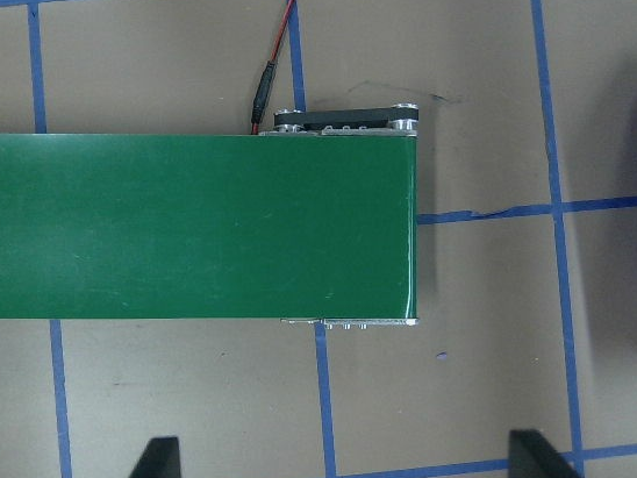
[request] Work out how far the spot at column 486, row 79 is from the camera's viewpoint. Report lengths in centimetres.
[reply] 52.6 cm.
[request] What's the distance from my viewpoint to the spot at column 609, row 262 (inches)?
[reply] 20.9 in.
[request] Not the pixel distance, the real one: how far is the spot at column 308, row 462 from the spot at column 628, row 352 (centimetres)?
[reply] 32.9 cm.
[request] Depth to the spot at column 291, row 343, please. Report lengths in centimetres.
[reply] 50.9 cm.
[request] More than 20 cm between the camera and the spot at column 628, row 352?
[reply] Yes.
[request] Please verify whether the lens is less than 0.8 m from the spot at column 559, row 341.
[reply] Yes.
